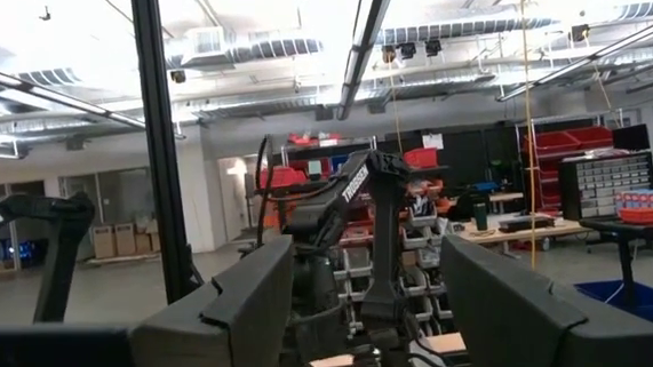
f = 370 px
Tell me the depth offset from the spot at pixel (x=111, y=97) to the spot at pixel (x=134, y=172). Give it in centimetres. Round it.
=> 78cm
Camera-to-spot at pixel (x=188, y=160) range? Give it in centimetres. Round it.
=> 525cm
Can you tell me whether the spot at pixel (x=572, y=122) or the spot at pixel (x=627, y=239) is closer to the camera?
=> the spot at pixel (x=627, y=239)
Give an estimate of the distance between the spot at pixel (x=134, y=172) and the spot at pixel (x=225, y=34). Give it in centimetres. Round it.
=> 293cm
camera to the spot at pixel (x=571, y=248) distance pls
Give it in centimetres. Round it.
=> 451cm
